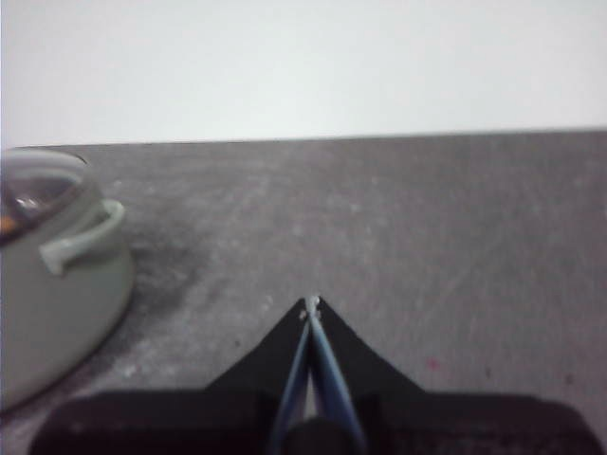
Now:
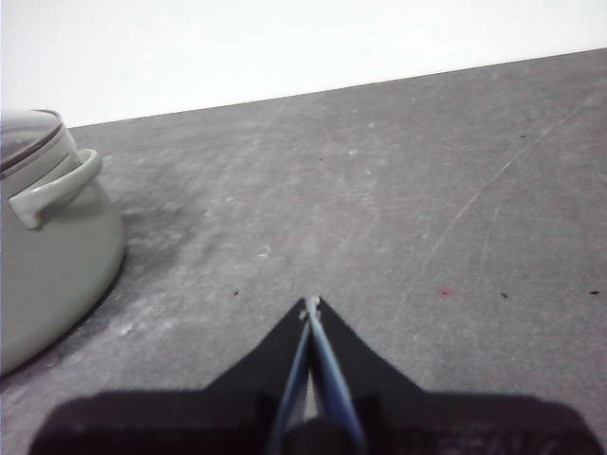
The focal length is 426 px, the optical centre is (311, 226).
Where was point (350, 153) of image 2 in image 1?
[353, 208]
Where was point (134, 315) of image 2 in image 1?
[138, 357]
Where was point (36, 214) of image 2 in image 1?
[63, 264]
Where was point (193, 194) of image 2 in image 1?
[201, 234]
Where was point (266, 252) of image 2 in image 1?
[268, 304]
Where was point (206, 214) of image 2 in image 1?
[212, 257]
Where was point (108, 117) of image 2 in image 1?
[120, 139]
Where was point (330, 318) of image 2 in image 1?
on the gripper
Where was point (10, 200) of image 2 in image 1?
[41, 249]
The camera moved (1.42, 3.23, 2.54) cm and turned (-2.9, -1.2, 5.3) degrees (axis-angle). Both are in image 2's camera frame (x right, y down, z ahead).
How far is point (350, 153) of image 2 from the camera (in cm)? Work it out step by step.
Same point in image 1: (353, 208)
Lens distortion: small
Without the rotation = (353, 208) rotated by (2.9, 1.2, -5.3) degrees = (359, 182)
Disparity in y = 182 − 153 = 29 px
Pixels from centre = 182 − 226 = -44 px
Depth = (focal length × move down − pixels from centre × move ahead) ÷ disparity = (426 × 3.23 − (-44) × 2.54) ÷ 29 = (1375.98 − (-111.76)) ÷ 29 = 1487.74 ÷ 29 = 51.3 cm
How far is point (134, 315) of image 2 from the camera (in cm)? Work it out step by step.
Same point in image 1: (138, 357)
Lens distortion: small
Without the rotation = (138, 357) rotated by (2.9, 1.2, -5.3) degrees = (162, 347)
Disparity in y = 347 − 315 = 32 px
Pixels from centre = 347 − 226 = 121 px
Depth = (focal length × move down − pixels from centre × move ahead) ÷ disparity = (426 × 3.23 − 121 × 2.54) ÷ 32 = (1375.98 − 307.34) ÷ 32 = 1068.64 ÷ 32 = 33.4 cm
